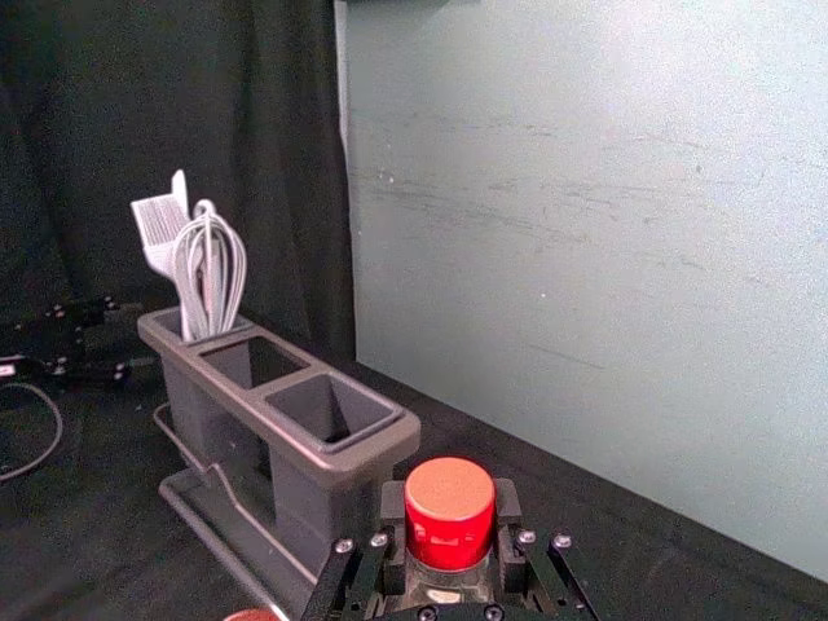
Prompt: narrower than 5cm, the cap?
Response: yes

